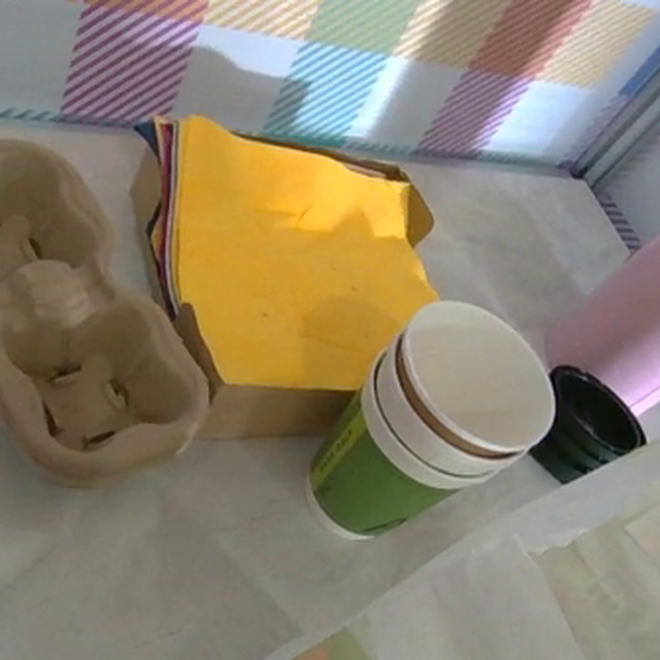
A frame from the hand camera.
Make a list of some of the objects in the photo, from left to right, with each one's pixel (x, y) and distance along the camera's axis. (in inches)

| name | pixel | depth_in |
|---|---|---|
| cardboard box | [237, 410] | 17.9 |
| yellow napkin | [296, 268] | 20.7 |
| green paper cup | [363, 483] | 16.7 |
| cardboard cup carrier | [458, 396] | 14.5 |
| black plastic lid | [590, 412] | 23.2 |

